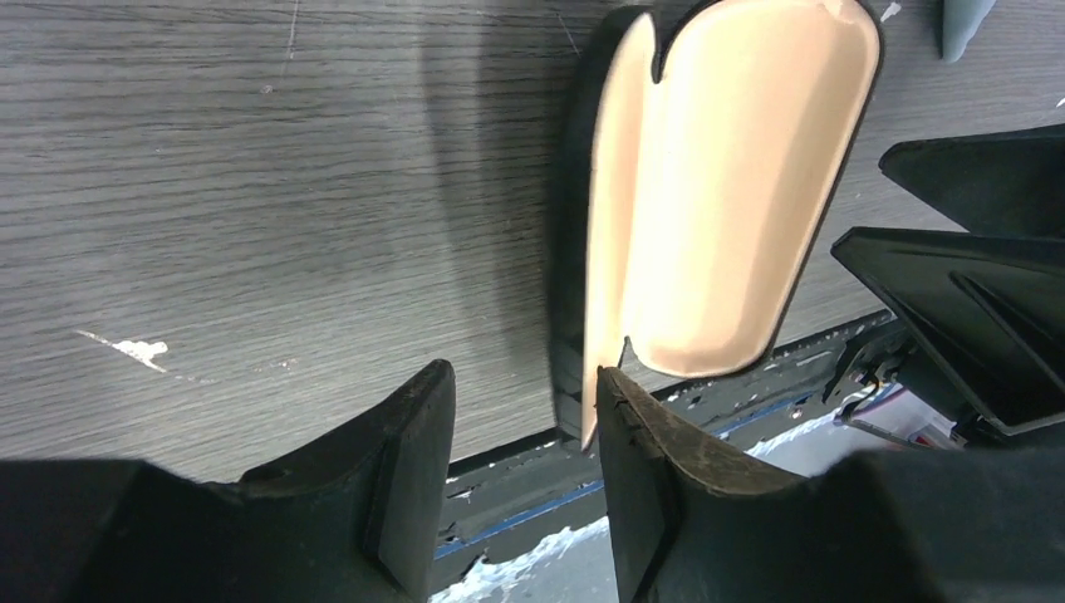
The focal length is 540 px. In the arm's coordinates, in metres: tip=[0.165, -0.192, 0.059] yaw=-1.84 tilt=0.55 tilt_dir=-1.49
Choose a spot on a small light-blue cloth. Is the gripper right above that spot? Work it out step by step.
Small light-blue cloth: at (956, 28)
Where the gripper would land: (452, 278)
Gap right in the image: about 0.224 m
Gap up in the image: about 0.057 m
Image right, in the arm's axes = (cos(yaw), sin(yaw)) = (cos(-1.84), sin(-1.84)) = (-0.266, -0.964)
Image up, in the arm's axes = (-sin(yaw), cos(yaw)) = (0.964, -0.266)
Move = gap right * image right + gap up * image up = 0.224 * (-0.266, -0.964) + 0.057 * (0.964, -0.266) = (-0.005, -0.231) m
New position = tip + move = (0.165, -0.192) + (-0.005, -0.231) = (0.160, -0.423) m
Length of the move = sqrt((-0.005)^2 + (-0.231)^2) = 0.231 m
Lined up (within 0.02 m)? 0.231 >= 0.02, so no
